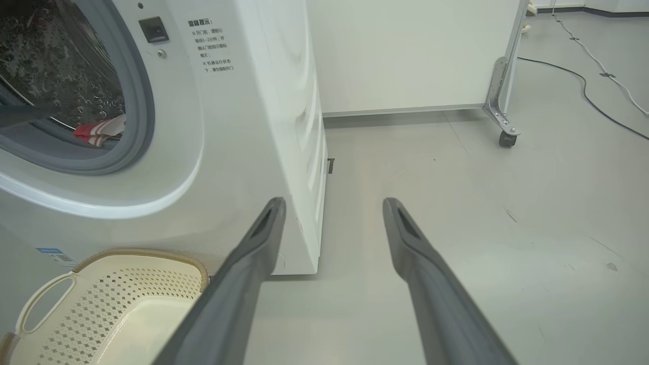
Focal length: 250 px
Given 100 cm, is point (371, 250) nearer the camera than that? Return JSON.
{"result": true}
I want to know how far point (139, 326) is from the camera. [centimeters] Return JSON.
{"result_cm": 49.8}
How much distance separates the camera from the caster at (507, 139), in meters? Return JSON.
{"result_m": 0.772}
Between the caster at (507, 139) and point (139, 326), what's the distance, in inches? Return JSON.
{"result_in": 43.5}
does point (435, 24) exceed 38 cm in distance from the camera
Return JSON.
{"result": true}
